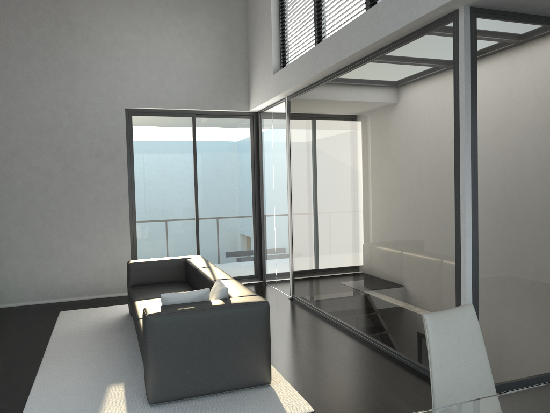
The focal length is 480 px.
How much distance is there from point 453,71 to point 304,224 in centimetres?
299

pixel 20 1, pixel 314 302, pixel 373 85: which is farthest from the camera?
pixel 20 1

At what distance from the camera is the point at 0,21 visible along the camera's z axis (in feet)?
20.5

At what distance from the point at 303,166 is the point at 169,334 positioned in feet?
10.2

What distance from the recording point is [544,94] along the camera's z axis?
11.4ft

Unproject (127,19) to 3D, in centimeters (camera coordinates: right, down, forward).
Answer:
(-211, -267, 679)

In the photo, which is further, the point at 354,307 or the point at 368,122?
the point at 354,307

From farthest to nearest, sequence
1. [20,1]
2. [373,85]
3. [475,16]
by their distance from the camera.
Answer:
[20,1], [373,85], [475,16]

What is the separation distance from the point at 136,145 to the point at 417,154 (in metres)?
4.54

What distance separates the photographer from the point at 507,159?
338cm

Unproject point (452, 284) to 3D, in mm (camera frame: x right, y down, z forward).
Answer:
(1276, 562, 3424)

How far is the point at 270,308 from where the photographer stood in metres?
5.95

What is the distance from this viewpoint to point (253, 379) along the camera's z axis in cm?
355

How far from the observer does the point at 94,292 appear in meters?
6.76

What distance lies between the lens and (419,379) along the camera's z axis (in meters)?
3.69

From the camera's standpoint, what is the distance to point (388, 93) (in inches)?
161

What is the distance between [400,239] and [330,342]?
4.28ft

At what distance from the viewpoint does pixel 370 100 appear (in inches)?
172

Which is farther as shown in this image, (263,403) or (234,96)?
(234,96)

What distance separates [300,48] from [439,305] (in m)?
3.64

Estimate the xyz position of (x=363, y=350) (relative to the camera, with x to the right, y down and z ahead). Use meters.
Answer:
(0.81, 1.32, 4.36)

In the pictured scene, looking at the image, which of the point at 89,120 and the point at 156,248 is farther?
the point at 156,248

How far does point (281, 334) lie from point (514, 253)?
2.43 meters
